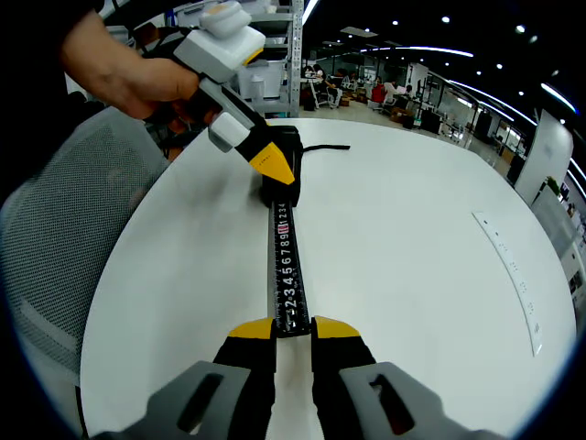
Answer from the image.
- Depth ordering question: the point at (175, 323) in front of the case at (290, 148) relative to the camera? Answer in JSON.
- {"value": true}
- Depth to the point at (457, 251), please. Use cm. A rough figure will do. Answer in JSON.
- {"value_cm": 19}
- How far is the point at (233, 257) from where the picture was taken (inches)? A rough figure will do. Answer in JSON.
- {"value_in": 7}
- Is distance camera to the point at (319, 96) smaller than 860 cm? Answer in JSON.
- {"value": true}
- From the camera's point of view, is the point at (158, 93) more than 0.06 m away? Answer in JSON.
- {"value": true}
